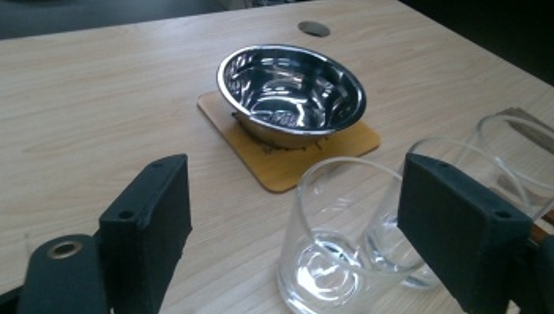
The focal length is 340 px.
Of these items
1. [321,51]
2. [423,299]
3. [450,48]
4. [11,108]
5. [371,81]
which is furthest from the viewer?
[450,48]

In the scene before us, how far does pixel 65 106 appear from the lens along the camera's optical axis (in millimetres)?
305

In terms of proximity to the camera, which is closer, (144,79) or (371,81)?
(144,79)

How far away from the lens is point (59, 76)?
332 millimetres

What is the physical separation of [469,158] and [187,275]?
0.668 ft

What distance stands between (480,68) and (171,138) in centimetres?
45.9

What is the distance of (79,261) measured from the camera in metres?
0.061

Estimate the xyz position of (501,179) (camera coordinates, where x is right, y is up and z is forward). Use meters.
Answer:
(0.144, -0.014, 0.227)

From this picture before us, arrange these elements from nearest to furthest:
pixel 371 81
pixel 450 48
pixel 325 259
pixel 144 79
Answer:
pixel 325 259, pixel 144 79, pixel 371 81, pixel 450 48

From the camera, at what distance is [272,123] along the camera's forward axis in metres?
0.263

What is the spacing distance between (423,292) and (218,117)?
0.737ft

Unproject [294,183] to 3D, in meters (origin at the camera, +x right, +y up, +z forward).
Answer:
(0.014, -0.022, 0.288)

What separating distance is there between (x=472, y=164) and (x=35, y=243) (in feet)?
0.967

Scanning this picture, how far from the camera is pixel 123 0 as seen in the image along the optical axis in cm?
170.8

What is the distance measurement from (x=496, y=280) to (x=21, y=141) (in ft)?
1.063

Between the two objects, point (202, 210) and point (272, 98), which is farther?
point (272, 98)

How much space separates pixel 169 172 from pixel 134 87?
11.41 inches

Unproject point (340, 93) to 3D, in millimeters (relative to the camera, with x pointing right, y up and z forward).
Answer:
(60, 61, 333)

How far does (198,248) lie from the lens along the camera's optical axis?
0.771ft

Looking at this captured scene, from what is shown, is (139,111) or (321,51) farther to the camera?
(321,51)

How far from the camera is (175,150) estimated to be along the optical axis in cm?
29.3

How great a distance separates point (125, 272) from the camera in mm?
69

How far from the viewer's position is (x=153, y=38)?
1.355 ft
